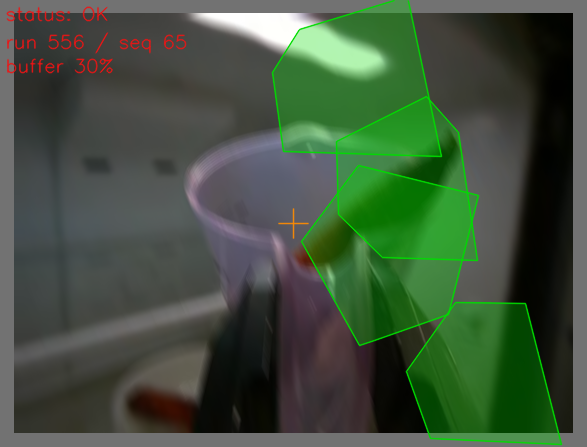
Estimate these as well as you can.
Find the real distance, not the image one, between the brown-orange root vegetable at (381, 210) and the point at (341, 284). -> approx. 30mm
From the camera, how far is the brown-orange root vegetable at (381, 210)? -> approx. 111mm
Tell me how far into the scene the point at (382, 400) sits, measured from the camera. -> approx. 74mm
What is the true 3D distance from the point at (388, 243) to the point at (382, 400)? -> approx. 47mm
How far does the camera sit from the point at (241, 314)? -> approx. 76mm
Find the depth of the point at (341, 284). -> approx. 94mm
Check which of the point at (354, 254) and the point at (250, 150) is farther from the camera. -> the point at (250, 150)
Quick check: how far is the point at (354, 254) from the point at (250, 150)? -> approx. 84mm
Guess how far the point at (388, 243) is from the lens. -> approx. 106mm
